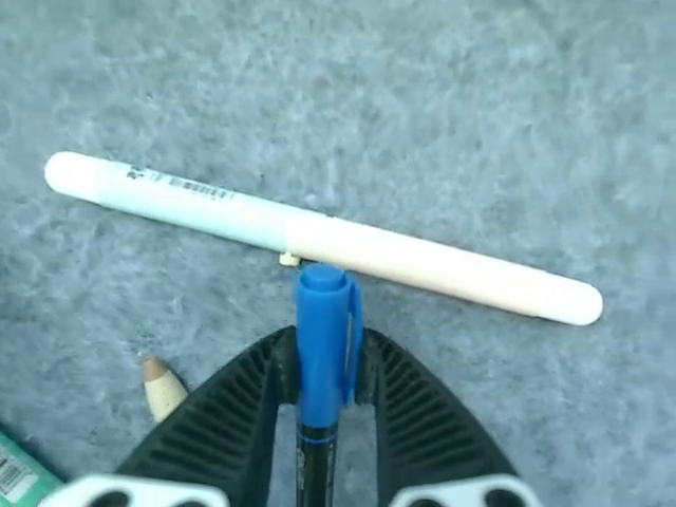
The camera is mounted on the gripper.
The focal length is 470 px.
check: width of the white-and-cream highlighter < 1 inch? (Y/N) Y
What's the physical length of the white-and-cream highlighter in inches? roughly 5.7 inches
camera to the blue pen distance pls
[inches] roughly 4.2 inches
